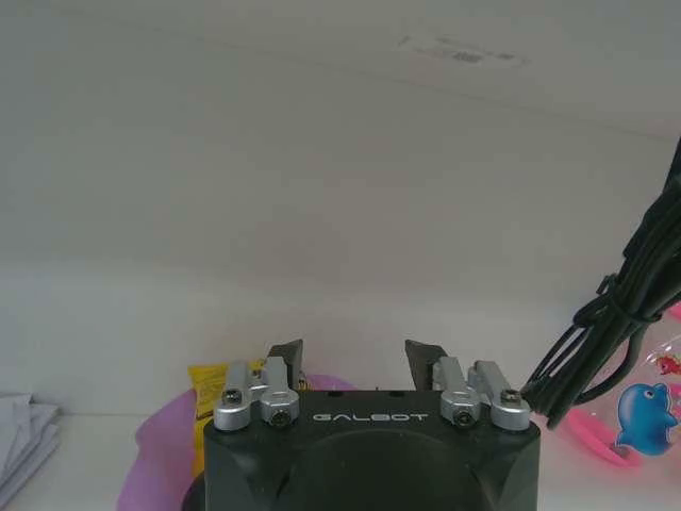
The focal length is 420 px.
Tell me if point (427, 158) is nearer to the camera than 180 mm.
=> no
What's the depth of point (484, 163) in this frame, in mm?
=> About 418 mm from the camera.
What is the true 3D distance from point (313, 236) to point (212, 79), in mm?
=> ~165 mm
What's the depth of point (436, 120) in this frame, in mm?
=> About 399 mm from the camera.
